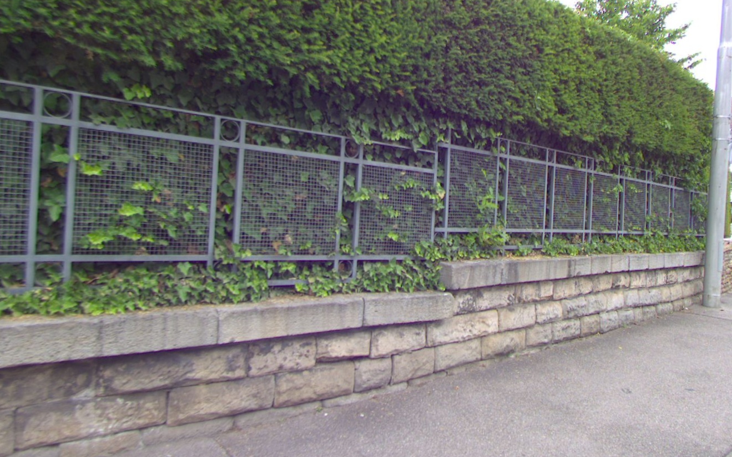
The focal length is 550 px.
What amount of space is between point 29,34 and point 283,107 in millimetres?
1391

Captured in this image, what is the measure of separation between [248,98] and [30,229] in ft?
4.47

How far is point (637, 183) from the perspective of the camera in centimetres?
680

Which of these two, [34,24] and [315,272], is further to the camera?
[315,272]

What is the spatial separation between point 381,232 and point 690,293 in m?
5.88

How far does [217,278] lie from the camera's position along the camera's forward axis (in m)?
3.24

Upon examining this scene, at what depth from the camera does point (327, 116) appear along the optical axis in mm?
3762

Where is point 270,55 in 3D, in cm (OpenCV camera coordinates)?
(-54, -96, 318)

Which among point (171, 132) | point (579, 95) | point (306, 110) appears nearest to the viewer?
point (171, 132)

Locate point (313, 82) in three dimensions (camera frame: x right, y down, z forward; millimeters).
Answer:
(-325, -887, 3473)

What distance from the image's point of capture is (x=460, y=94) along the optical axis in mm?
4224

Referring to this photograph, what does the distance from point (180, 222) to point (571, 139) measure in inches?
165

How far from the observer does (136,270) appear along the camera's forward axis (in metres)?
3.01

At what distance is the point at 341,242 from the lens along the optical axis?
384 cm

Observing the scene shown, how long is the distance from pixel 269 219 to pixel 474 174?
1952 millimetres

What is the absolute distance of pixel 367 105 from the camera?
3.91 m

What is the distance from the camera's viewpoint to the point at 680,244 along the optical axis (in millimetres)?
7466

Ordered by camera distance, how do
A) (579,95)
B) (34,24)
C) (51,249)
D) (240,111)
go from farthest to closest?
1. (579,95)
2. (240,111)
3. (51,249)
4. (34,24)

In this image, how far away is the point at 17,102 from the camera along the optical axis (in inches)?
110

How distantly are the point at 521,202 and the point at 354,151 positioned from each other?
6.69 ft

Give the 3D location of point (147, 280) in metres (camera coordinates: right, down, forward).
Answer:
(-1.15, 0.26, 3.01)

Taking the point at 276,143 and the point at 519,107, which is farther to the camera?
the point at 519,107

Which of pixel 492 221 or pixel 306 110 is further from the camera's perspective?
pixel 492 221
